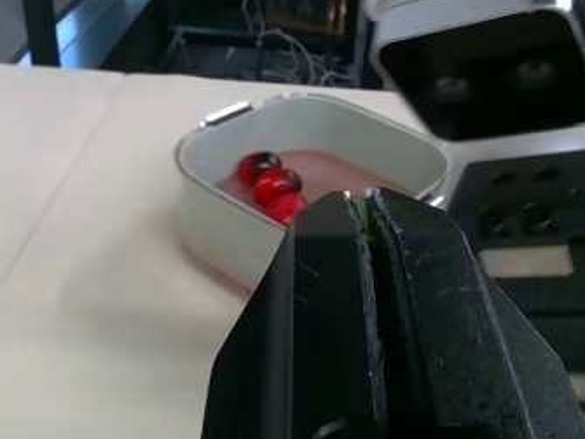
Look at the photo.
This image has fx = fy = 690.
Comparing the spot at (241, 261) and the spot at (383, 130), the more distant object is the spot at (383, 130).
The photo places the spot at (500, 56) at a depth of 0.135 m.
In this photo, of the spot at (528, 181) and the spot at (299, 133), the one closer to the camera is the spot at (528, 181).
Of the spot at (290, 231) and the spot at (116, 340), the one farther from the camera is the spot at (116, 340).
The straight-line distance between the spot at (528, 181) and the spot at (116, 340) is 0.296 m.
